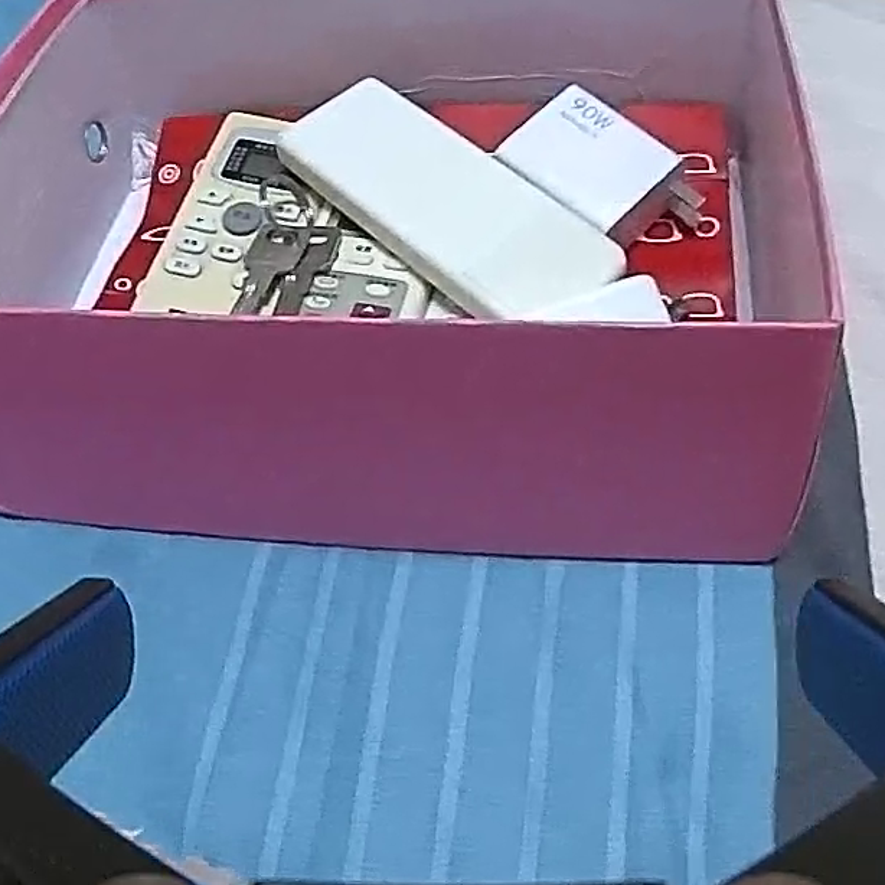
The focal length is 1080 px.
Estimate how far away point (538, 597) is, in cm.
32.6
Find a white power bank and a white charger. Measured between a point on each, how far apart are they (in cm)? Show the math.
White power bank: pixel (448, 201), depth ≈ 38.5 cm
White charger: pixel (593, 150), depth ≈ 39.9 cm
Difference in the image plane ≈ 5.8 cm
Depth difference = 39.9 - 38.5 = 1.4 cm
Straight-line distance = sqrt(difference in the image plane^2 + depth difference^2) = sqrt(5.8^2 + 1.4^2) = 6.0 cm
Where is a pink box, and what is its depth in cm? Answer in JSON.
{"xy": [384, 431], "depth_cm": 29.4}
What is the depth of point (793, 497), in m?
0.298
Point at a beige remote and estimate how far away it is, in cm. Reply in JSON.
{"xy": [225, 237], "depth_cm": 40.2}
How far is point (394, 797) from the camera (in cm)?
28.5
